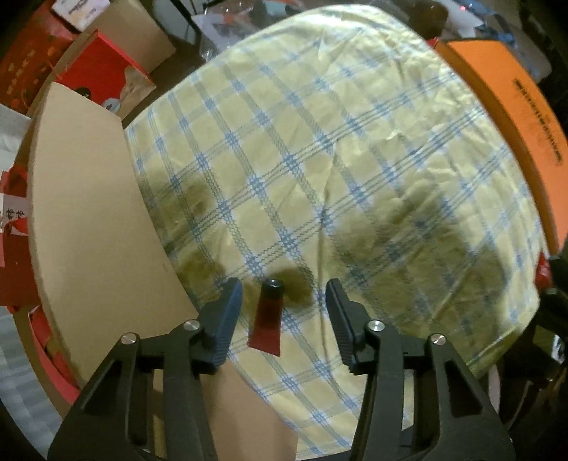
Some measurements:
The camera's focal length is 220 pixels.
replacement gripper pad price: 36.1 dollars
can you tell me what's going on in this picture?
a black two-fingered gripper is over a pale yellow and blue plaid cloth with a little dark red item with a black end on it, and there are cardboard and an orange box around the edges.
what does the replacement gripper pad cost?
it costs 36.1 dollars.
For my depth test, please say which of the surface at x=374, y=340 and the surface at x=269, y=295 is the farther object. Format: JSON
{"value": "surface at x=269, y=295"}
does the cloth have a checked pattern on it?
yes, it does
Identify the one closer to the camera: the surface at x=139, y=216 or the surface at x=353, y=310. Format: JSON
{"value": "surface at x=353, y=310"}
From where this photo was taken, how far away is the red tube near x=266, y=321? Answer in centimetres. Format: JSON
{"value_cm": 14.3}
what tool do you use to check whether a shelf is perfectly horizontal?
a spirit level
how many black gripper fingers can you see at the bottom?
two
